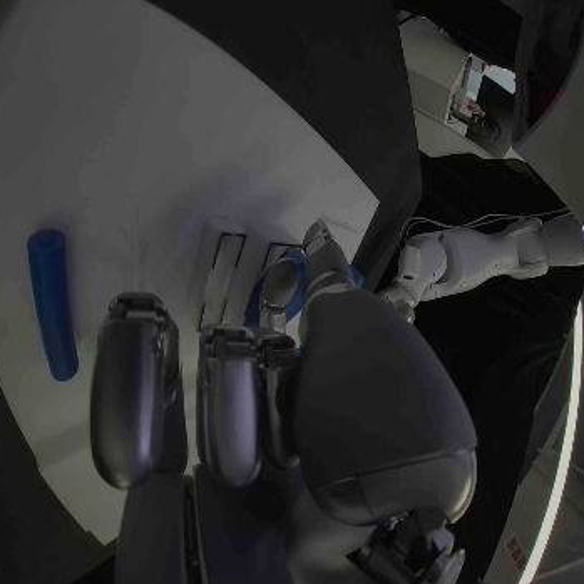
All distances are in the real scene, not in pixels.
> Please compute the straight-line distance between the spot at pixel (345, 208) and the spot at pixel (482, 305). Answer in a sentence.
It comes to 113.3 cm.
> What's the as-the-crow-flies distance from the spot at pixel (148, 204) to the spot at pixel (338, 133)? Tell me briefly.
Around 14.9 cm, point to point.
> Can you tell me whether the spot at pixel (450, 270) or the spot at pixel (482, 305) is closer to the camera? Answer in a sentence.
I'd say the spot at pixel (450, 270).
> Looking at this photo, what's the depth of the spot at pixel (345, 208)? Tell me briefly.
Somewhere near 24.4 cm.
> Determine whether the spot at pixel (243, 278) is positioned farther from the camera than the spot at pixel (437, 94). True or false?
false
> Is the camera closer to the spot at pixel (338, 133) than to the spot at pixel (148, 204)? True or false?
false
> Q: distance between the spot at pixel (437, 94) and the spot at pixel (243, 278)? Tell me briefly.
About 164.5 cm apart.
